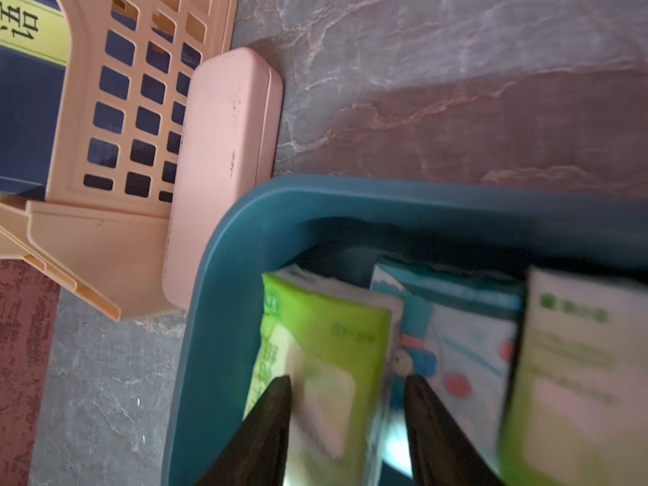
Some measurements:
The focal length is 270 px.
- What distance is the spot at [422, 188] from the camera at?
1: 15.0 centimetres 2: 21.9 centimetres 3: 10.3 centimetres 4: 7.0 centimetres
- 4: 7.0 centimetres
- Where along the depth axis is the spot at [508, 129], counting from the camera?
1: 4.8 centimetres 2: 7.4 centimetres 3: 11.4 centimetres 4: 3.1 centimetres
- 3: 11.4 centimetres
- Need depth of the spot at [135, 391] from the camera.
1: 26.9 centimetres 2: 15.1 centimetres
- 1: 26.9 centimetres
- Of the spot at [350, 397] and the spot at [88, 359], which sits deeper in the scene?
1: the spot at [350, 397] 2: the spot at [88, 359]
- 2: the spot at [88, 359]
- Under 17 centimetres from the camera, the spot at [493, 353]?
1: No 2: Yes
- 2: Yes
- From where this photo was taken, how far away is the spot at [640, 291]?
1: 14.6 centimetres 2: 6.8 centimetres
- 2: 6.8 centimetres
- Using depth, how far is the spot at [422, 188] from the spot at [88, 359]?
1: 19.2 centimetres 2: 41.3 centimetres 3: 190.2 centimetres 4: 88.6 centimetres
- 2: 41.3 centimetres
